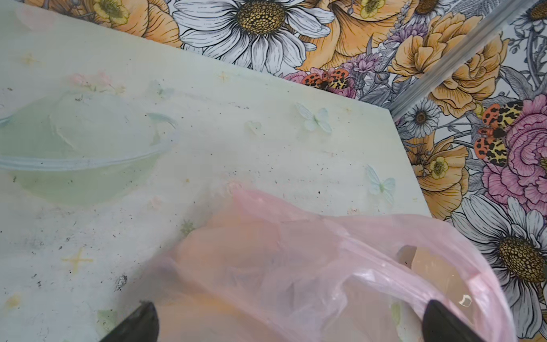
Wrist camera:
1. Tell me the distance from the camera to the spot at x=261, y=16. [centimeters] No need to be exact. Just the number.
58
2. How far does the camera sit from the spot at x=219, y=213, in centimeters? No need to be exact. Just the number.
47
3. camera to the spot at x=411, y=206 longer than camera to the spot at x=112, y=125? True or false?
True
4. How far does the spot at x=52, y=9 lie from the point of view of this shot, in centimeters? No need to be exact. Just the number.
52
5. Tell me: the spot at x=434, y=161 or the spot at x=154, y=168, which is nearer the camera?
spot at x=154, y=168
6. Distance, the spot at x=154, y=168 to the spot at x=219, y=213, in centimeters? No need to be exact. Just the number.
13
